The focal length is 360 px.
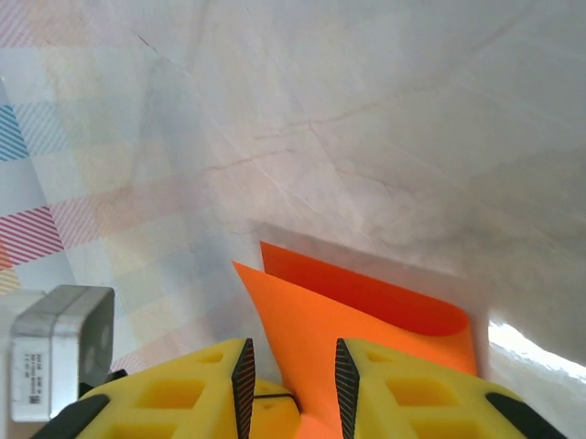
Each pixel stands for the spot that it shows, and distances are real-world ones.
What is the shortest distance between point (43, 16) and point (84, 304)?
0.870 ft

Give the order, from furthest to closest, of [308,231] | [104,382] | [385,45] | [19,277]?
[19,277] → [104,382] → [308,231] → [385,45]

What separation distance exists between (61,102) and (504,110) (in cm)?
36.9

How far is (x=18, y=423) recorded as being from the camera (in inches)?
5.41

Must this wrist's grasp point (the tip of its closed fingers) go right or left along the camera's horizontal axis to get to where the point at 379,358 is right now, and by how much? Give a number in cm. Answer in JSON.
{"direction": "right", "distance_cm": 1.8}

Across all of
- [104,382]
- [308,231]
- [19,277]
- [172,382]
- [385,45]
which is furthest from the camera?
[19,277]

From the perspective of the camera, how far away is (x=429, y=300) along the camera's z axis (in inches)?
4.10

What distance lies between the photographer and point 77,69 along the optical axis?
0.267 metres

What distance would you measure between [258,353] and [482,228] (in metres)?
0.146

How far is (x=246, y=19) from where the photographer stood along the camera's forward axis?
12.2 centimetres

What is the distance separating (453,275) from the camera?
9.6cm

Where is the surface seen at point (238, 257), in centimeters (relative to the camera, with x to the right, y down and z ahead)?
(-2.5, 1.8, 17.9)

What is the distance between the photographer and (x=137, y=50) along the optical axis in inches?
7.39

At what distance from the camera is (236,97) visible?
14.0 centimetres

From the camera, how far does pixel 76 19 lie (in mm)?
236

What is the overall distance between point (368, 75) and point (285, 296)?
9.3 cm

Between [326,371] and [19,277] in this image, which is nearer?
[326,371]

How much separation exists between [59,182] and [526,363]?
1.723 ft

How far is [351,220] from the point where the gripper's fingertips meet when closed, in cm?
4.6

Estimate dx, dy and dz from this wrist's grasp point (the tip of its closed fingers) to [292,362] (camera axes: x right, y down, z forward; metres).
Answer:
(0.000, 0.032, 0.076)

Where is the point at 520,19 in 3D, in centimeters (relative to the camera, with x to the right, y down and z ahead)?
(4.5, -3.9, 6.9)

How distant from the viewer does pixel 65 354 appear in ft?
0.441

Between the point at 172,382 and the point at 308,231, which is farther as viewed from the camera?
the point at 308,231

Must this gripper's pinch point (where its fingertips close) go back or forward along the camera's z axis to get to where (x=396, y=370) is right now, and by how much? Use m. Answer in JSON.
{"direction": "back", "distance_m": 0.023}

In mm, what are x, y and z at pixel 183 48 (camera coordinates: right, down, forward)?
(-46, -75, 155)

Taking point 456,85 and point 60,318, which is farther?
point 60,318

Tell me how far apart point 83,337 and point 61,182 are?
15.14 inches
